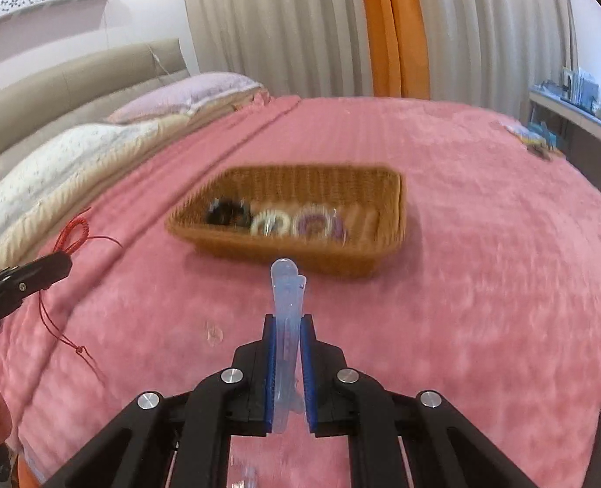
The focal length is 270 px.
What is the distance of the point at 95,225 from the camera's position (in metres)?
0.437

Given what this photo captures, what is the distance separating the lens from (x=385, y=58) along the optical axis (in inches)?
58.97

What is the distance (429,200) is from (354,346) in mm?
271

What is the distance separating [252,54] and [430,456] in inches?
89.72

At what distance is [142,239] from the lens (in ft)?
1.318

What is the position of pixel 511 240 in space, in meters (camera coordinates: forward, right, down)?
(0.288, 0.292, -0.010)

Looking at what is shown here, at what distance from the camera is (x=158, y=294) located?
297mm

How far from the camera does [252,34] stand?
1576mm

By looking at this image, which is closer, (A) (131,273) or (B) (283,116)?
(A) (131,273)

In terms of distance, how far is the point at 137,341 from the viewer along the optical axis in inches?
9.54

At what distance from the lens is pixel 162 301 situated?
11.34 inches

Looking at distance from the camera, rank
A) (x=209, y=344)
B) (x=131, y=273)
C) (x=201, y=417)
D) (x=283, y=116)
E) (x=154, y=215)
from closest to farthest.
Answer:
(x=201, y=417) < (x=209, y=344) < (x=131, y=273) < (x=154, y=215) < (x=283, y=116)

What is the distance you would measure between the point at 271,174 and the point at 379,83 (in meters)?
1.719

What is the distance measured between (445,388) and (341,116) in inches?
36.31

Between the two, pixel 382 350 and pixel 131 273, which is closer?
pixel 382 350

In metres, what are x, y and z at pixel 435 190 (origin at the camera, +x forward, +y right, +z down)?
(0.404, 0.226, -0.091)

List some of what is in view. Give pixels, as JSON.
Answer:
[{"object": "red cord", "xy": [75, 238]}, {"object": "pale blue translucent hair clip", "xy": [285, 290]}, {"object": "basket", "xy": [390, 203]}]

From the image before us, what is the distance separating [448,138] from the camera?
24.67 inches
